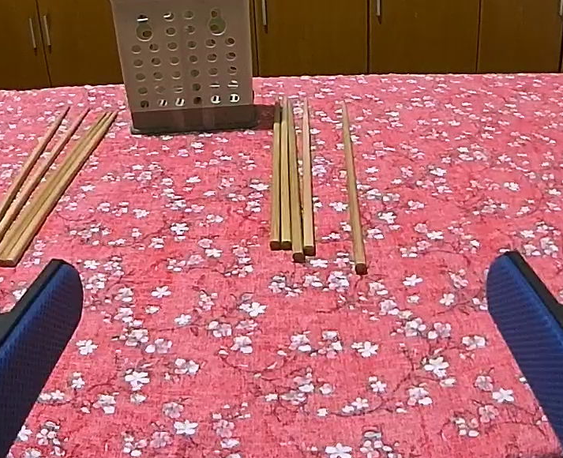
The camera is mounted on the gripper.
How much farther into the scene does the spot at (x=305, y=429) lie than the spot at (x=42, y=299) in cm? Leave out the unit.
=> 11.5
Estimate the distance from the camera to the spot at (x=81, y=59). Use cm. Leave out the unit.
=> 150.0
Tell me the distance from the viewpoint to the spot at (x=245, y=279). Use cm. Leave out the unit.
=> 29.4
Tell which is farther away: the spot at (x=334, y=129) or the spot at (x=493, y=64).
=> spot at (x=493, y=64)
Work out how far the spot at (x=61, y=115) is from the spot at (x=245, y=279). Use cm. Leave out the unit.
=> 35.0
So how far away from us is the spot at (x=61, y=115) in this picture in cm? Leave out the unit.
=> 50.9
What's the as-the-crow-flies distance from the spot at (x=334, y=129) to the spot at (x=305, y=429) in cm? Leave out the unit.
=> 31.6
